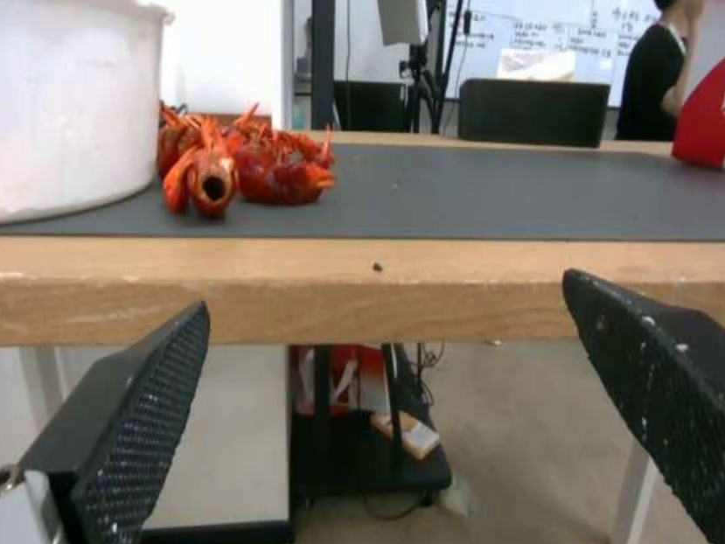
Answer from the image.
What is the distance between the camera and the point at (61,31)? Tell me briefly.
Looks like 19.3 centimetres.

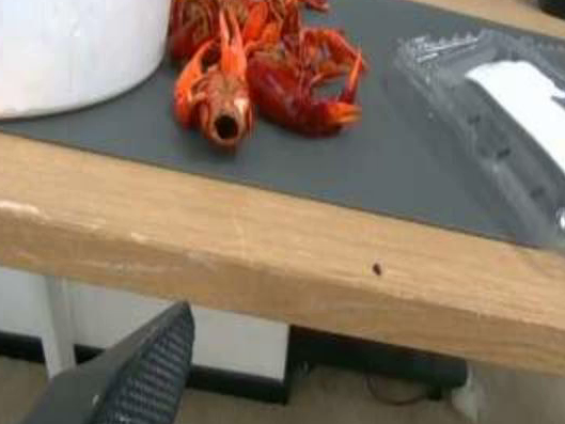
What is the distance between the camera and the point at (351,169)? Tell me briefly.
Looks like 28.3 centimetres.

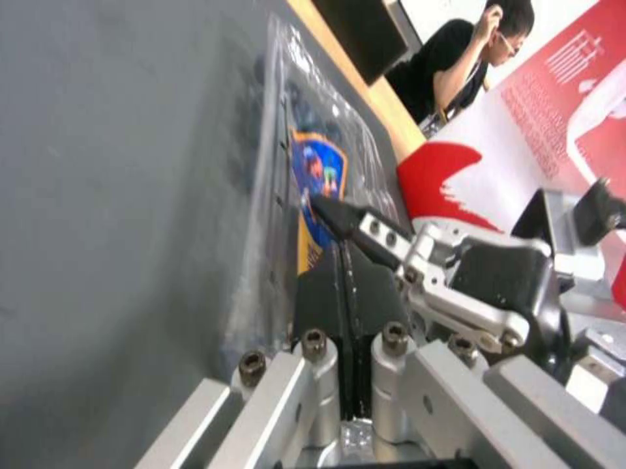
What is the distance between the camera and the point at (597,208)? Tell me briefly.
Looks like 14.3 centimetres.

